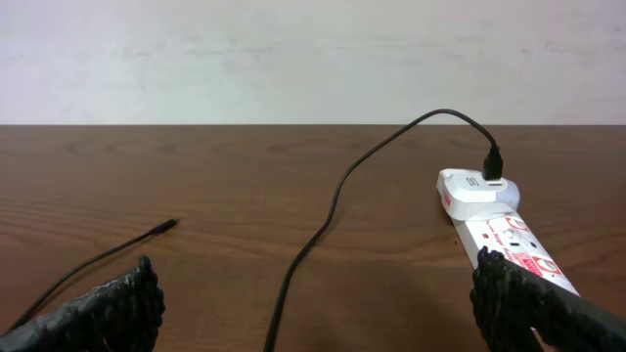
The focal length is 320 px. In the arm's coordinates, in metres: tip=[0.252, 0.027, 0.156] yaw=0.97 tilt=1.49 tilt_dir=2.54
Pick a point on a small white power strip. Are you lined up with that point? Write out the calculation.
Small white power strip: at (481, 201)
Where the gripper would land if lowered vertically: below the picture
Error right in the picture ≈ 0.163 m
Error up in the picture ≈ 0.194 m
Picture right, in the arm's axes = (cos(yaw), sin(yaw)) = (cos(0.97), sin(0.97)) = (0.565, 0.825)
Picture up, in the arm's axes = (-sin(yaw), cos(yaw)) = (-0.825, 0.565)
Move = error right × picture right + error up × picture up = 0.163 × (0.565, 0.825) + 0.194 × (-0.825, 0.565) = (-0.068, 0.244) m
Goal = tip + move = (0.252, 0.027) + (-0.068, 0.244) = (0.184, 0.271) m
Distance to move = √((-0.068)² + 0.244²) = 0.253 m
Lined up (within 0.02 m)? 0.253 ≥ 0.02, so no
